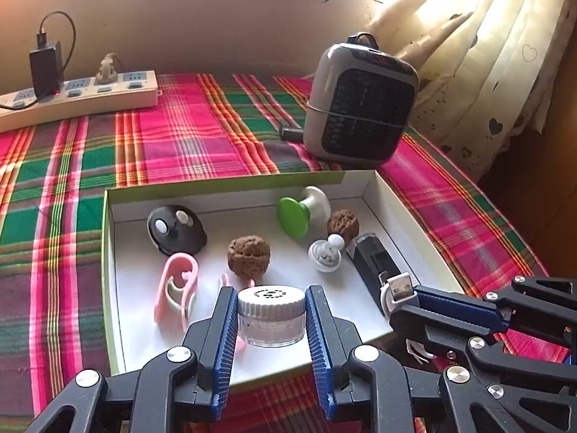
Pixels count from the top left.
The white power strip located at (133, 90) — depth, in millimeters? It's about 332 millimeters away.
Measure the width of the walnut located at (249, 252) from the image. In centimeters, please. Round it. roughly 3 centimeters
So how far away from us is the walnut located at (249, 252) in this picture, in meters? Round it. I'd say 0.20 meters.
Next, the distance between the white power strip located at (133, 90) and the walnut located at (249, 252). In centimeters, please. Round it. Close to 27 centimeters.
